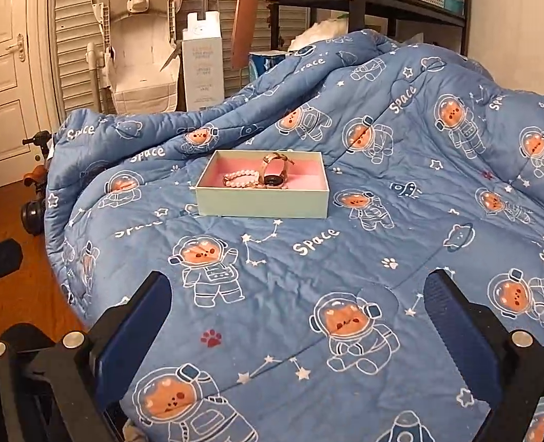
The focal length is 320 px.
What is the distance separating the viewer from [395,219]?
467 mm

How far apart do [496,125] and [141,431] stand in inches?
28.45

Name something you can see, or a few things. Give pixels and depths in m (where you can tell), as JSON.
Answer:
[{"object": "pearl bracelet", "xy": [240, 176]}, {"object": "watch", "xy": [275, 172], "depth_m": 0.566}, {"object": "jewelry box", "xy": [262, 205], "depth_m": 0.471}, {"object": "black shelf", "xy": [398, 0], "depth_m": 0.810}, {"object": "blue space-bear quilt", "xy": [400, 261], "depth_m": 0.394}]

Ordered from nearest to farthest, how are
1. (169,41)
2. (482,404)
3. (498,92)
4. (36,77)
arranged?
(482,404) < (498,92) < (169,41) < (36,77)

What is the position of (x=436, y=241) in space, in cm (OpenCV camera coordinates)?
(23.8, 3.5, 41.5)

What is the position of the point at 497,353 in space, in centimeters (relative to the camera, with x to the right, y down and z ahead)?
(5.7, 3.7, 6.1)

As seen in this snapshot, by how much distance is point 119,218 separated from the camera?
0.456m

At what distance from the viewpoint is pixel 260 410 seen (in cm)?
23.5

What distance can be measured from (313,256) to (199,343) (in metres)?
0.187

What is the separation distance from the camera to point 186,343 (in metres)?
0.289

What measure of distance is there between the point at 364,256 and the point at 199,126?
17.94 inches

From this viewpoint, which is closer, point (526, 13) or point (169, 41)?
point (526, 13)

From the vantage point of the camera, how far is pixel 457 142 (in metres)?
0.532

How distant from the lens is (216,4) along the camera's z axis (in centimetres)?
149.3

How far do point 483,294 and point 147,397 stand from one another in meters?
0.388

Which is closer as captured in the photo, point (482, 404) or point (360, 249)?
point (482, 404)

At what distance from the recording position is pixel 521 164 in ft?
1.476

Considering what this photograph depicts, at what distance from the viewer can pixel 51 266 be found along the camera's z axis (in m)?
0.518
